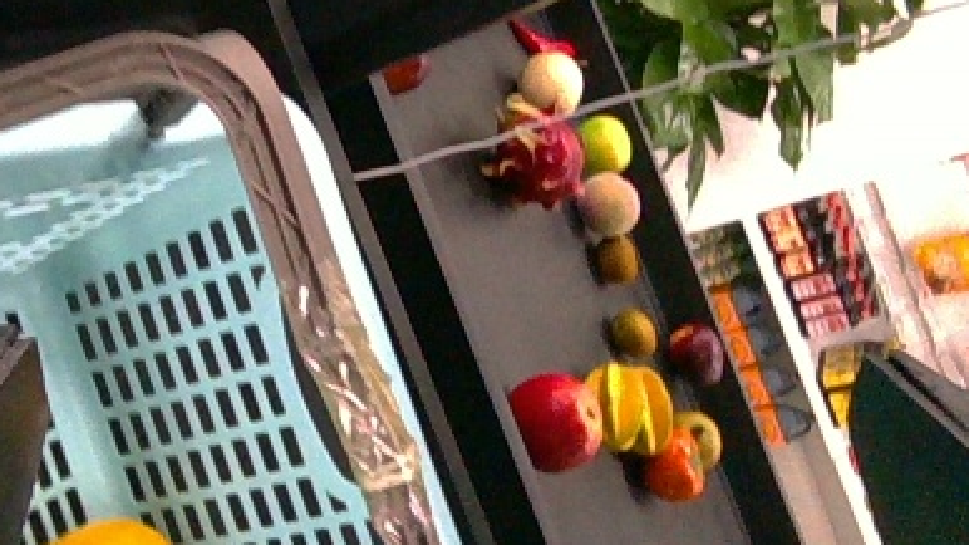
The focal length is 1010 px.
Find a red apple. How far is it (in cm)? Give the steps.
Location: (556, 403)
Edge pixels: (545, 375), (575, 466)
Apparent size = √((575 − 545)² + (466 − 375)²) = 96 px
Real size ≈ 9.1 cm
Distance from the camera = focal length × real size ÷ apparent size = 1010 × 9.1 ÷ 96 = 95.7 cm
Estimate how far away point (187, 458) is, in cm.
53.9
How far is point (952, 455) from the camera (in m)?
0.09
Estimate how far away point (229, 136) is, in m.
0.26
